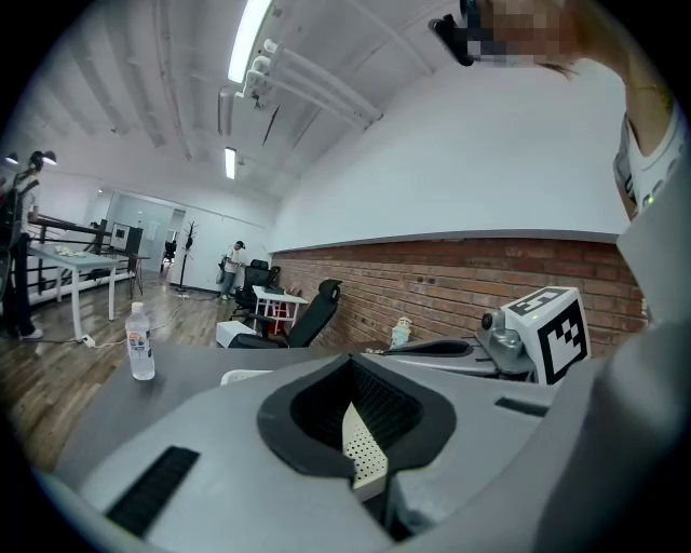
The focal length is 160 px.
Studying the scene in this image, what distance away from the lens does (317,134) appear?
6.712 ft

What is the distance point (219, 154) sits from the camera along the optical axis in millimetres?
2848

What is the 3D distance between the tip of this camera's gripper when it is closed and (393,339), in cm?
79.8

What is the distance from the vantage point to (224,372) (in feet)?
1.287

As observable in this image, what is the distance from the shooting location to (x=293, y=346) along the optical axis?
116.2cm

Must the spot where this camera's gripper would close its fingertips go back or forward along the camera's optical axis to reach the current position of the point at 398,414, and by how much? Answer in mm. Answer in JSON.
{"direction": "back", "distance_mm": 52}

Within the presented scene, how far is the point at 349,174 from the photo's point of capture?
153.6cm

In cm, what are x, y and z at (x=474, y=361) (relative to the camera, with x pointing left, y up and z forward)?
(-11.0, -7.4, 11.0)

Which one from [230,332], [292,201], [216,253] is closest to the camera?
[230,332]

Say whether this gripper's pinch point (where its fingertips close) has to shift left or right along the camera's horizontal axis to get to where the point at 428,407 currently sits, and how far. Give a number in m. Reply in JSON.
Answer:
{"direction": "right", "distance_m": 0.023}

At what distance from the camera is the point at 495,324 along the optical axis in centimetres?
12.6

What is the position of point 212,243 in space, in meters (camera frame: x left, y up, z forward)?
(3.630, 0.850, 3.663)

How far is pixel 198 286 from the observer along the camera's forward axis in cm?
353.9

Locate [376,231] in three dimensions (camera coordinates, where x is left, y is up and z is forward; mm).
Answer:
(-201, 292, 1071)

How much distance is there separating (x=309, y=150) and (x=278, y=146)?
62.8cm

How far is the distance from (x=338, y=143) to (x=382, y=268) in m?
2.098

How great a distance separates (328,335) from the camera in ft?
5.039

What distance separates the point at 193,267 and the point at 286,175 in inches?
134.24

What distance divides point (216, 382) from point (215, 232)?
4837 mm

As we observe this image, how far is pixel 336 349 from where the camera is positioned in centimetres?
78.8

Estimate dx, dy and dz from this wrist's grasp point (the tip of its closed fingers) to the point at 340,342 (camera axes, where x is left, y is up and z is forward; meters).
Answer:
(0.058, -0.544, 1.259)

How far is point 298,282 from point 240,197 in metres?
3.603

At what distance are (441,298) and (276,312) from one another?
69.51 inches

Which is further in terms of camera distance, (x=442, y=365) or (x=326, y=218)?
(x=326, y=218)

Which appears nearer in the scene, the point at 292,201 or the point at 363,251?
the point at 363,251

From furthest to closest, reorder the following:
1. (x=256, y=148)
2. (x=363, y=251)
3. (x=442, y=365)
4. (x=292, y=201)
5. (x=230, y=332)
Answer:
(x=292, y=201) → (x=256, y=148) → (x=230, y=332) → (x=363, y=251) → (x=442, y=365)

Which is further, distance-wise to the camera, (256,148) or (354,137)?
(256,148)
